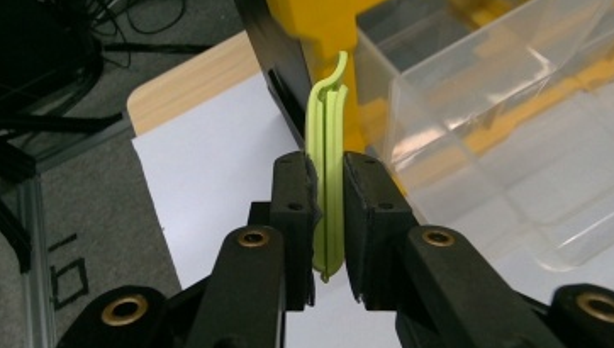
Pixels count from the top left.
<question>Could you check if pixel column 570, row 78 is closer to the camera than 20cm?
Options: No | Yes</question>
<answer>No</answer>
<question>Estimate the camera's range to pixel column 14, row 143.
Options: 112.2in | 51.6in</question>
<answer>51.6in</answer>
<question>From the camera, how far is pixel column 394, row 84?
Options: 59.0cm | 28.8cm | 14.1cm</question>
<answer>14.1cm</answer>
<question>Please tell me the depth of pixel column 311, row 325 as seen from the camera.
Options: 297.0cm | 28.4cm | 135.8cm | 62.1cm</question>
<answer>28.4cm</answer>
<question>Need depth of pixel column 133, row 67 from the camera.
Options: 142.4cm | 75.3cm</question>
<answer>142.4cm</answer>
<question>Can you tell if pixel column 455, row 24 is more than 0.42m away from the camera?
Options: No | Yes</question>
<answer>No</answer>
